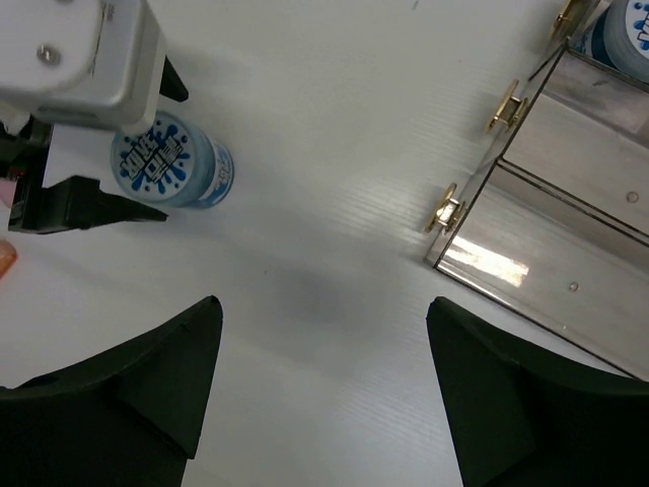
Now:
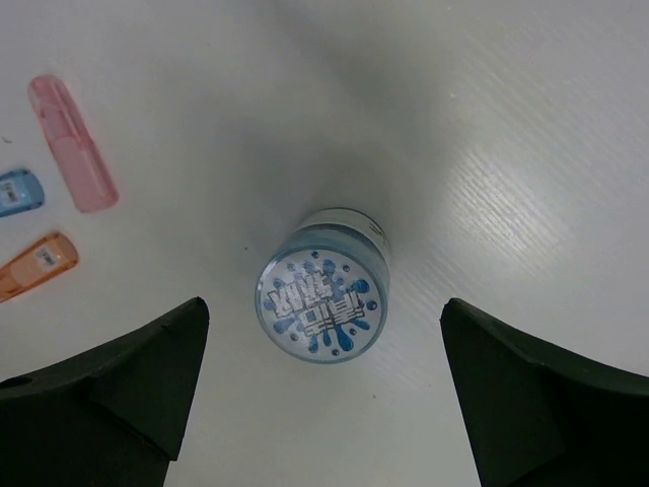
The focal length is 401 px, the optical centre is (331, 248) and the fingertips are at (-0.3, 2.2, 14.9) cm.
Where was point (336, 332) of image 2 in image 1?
[172, 171]
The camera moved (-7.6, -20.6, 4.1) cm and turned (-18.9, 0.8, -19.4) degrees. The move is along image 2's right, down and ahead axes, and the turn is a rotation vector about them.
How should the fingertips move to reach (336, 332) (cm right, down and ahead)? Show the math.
Match in image 1: (172, 171)
Lens distortion: small
With the camera's turn undone = (172, 171) rotated by (18.9, -0.8, 19.4) degrees = (205, -41)
Shift in y = -41 - 332 = -373 px
Pixels from centre = -41 - 248 = -289 px
Depth = (focal length * move down - pixels from centre * move ahead) / shift = (401 * (-20.6) - (-289) * 4.1) / (-373) = (-8260.6 - (-1184.9)) / (-373) = -7075.7 / (-373) = 19.0 cm
Right of the camera = (x - centre x) * depth / focal length = (336 - 331) * 19.0 / 401 = 0.2 cm
Down from the camera = (y - centre y) * depth / focal length = (332 - 248) * 19.0 / 401 = 4.0 cm
Offset = (right, down, depth) - fingertips = (0.2, 4.0, 19.0) - (-0.3, 2.2, 14.9) = (0.5, 1.8, 4.1) cm
Between the fingers? no
